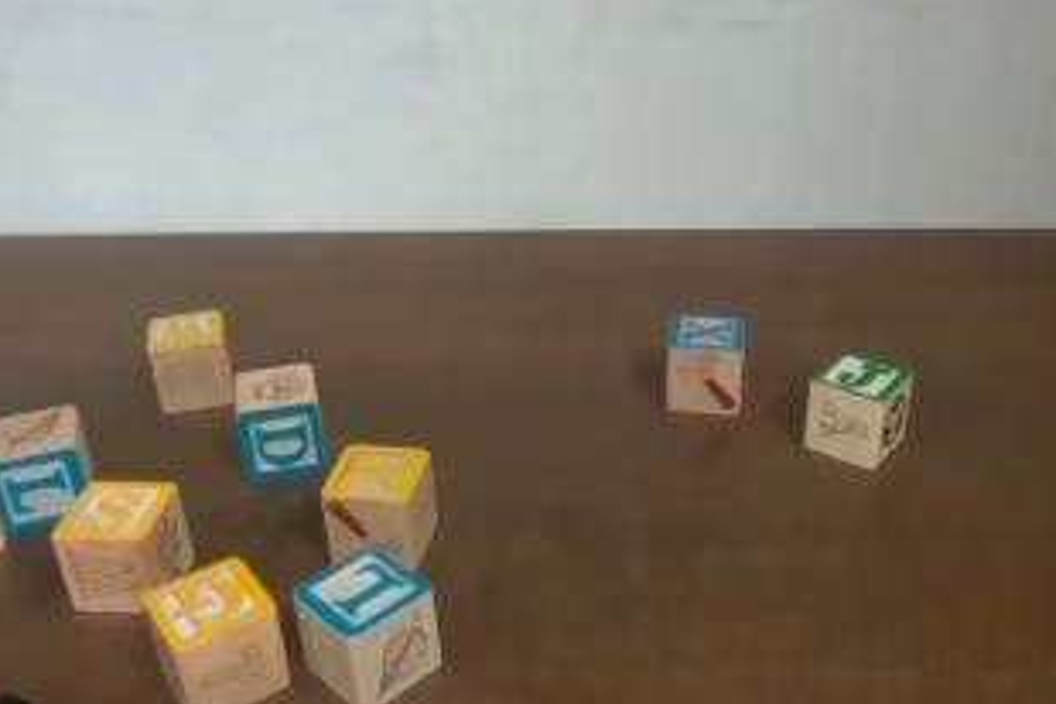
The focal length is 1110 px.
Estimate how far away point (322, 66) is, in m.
0.591
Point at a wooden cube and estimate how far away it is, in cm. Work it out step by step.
Pixel: (370, 633)
Endpoints: (309, 667), (428, 588)
Size in the image = √((428 − 309)² + (667 − 588)²) = 143 px
Actual size ≈ 4.3 cm
Depth = focal length × actual size / size in the image = 1110 × 4.3 / 143 = 33.4 cm
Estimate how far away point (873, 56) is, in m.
0.585
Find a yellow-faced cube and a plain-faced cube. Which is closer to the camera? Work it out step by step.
Yellow-faced cube: at (121, 534), depth ≈ 34.9 cm
Plain-faced cube: at (220, 623), depth ≈ 31.3 cm
Comparison: 31.3 < 34.9
Closer to the camera: plain-faced cube
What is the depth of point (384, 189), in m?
0.626
